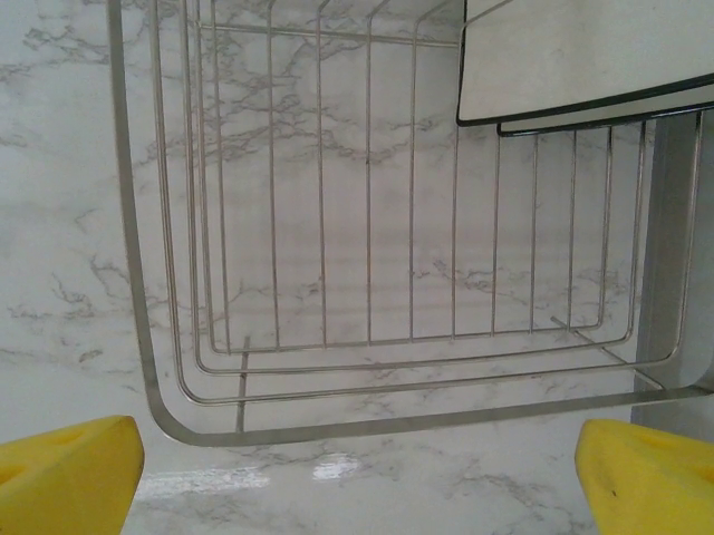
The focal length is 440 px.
> Need the camera-distance difference: point (x=693, y=273) minus point (x=703, y=377).
Around 11.6 centimeters deeper.
> For this image, is point (x=536, y=352) less than 80 centimeters away from the camera? Reply YES or NO.
YES
> Check the photo: how much farther is point (x=194, y=98) than point (x=672, y=84)?
Point (x=194, y=98) is 8.3 centimeters farther back.
